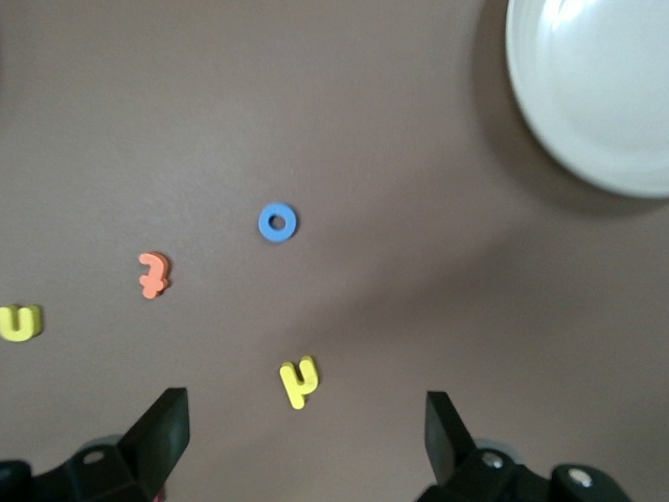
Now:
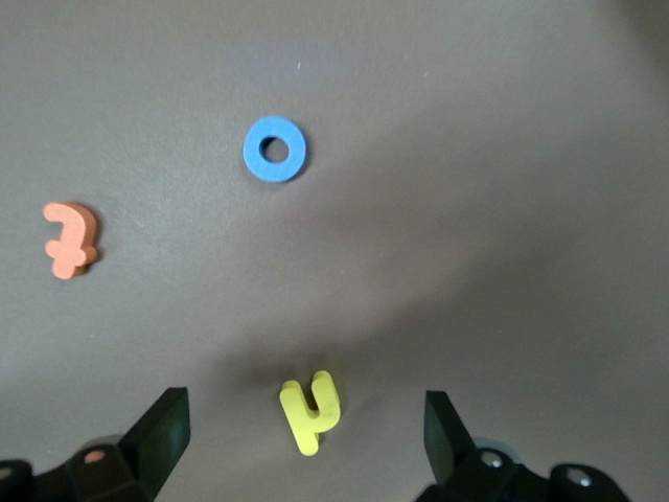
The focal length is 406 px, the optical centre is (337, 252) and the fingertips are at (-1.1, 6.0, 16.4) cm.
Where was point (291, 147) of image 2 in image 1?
[287, 221]
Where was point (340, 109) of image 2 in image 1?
[317, 197]
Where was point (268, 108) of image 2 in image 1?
[273, 197]
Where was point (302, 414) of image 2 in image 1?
[293, 382]
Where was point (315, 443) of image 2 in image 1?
[302, 401]
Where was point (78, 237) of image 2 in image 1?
[159, 273]
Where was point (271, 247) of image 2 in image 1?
[274, 279]
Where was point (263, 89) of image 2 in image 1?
[270, 185]
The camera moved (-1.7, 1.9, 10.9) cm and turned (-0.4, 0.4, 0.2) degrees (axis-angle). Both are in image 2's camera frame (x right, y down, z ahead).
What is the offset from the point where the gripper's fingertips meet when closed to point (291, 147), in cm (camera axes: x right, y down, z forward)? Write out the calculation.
In image 1: (287, 221)
Lens distortion: small
Without the rotation = (287, 221) rotated by (0.4, -0.4, -0.2) degrees = (284, 218)
Shift in y = 218 - 147 = 71 px
Pixels from centre = 218 - 252 = -34 px
Depth = (focal length * move down - pixels from centre * move ahead) / shift = (406 * 1.9 - (-34) * 10.9) / 71 = (771.4 - (-370.6)) / 71 = 1142 / 71 = 16.1 cm
Right of the camera = (x - centre x) * depth / focal length = (291 - 337) * 16.1 / 406 = -1.8 cm
Down from the camera = (y - centre y) * depth / focal length = (147 - 252) * 16.1 / 406 = -4.2 cm
Offset = (right, down, depth) - fingertips = (-1.8, -4.2, 16.1) - (-1.1, 6.0, 16.4) = (-0.7, -10.2, -0.3) cm
Would the fingertips close on that exact spot? no
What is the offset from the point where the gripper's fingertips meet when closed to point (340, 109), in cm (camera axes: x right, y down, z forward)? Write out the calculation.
In image 1: (317, 197)
Lens distortion: small
Without the rotation = (317, 197) rotated by (0.4, -0.4, -0.2) degrees = (314, 194)
Shift in y = 194 - 109 = 85 px
Pixels from centre = 194 - 252 = -58 px
Depth = (focal length * move down - pixels from centre * move ahead) / shift = (406 * 1.9 - (-58) * 10.9) / 85 = (771.4 - (-632.2)) / 85 = 1403.6 / 85 = 16.5 cm
Right of the camera = (x - centre x) * depth / focal length = (340 - 337) * 16.5 / 406 = 0.1 cm
Down from the camera = (y - centre y) * depth / focal length = (109 - 252) * 16.5 / 406 = -5.8 cm
Offset = (right, down, depth) - fingertips = (0.1, -5.8, 16.5) - (-1.1, 6.0, 16.4) = (1.2, -11.8, 0.1) cm
Would the fingertips close on that exact spot? no
